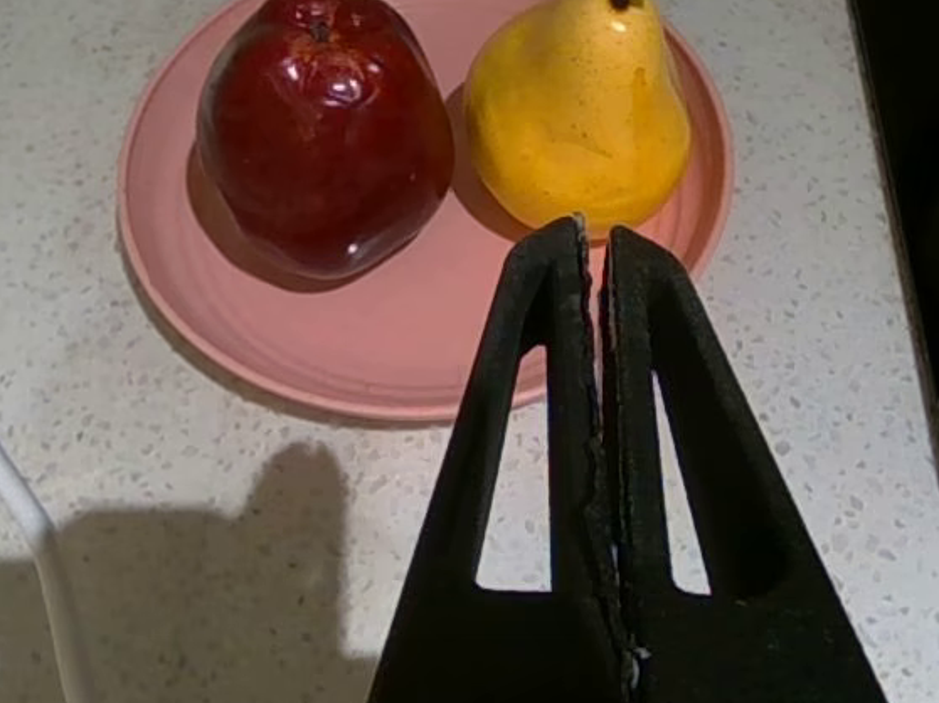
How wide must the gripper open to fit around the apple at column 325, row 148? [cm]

7.1 cm

